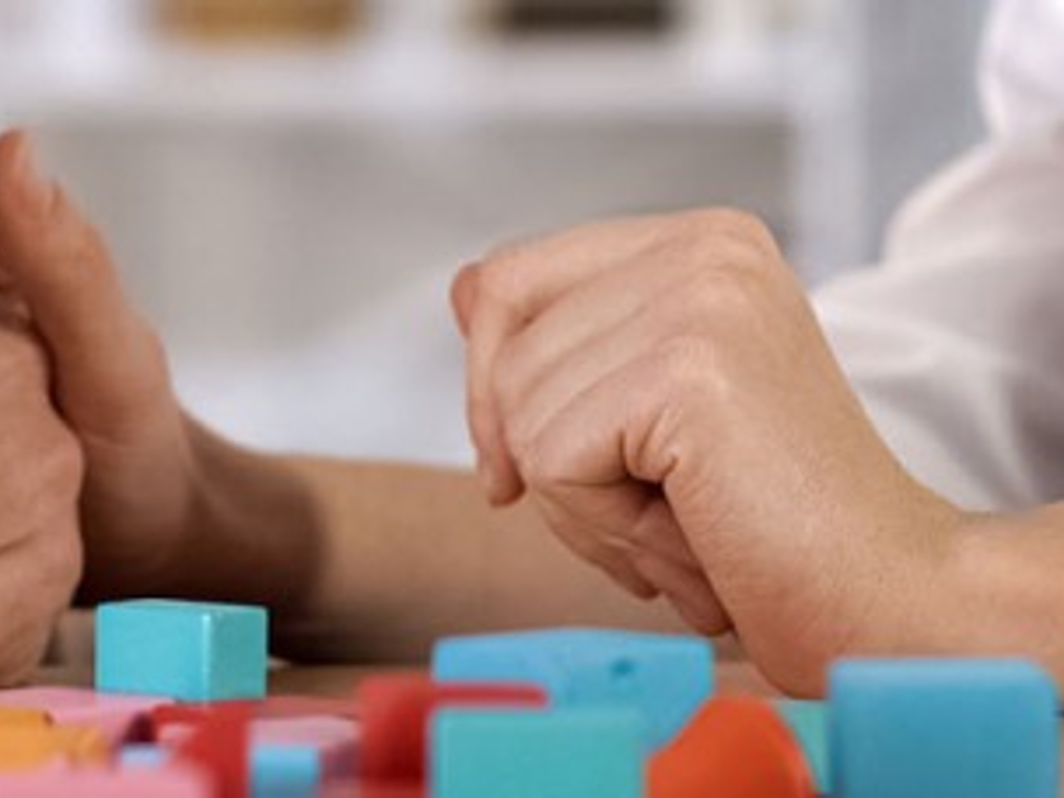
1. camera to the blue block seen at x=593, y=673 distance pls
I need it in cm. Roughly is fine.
About 95 cm.
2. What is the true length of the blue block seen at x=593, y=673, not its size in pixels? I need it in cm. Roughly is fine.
About 4 cm.
